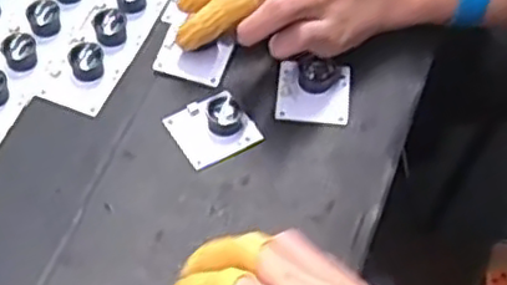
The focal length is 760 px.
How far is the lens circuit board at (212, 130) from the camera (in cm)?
46.7
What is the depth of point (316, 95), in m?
0.47
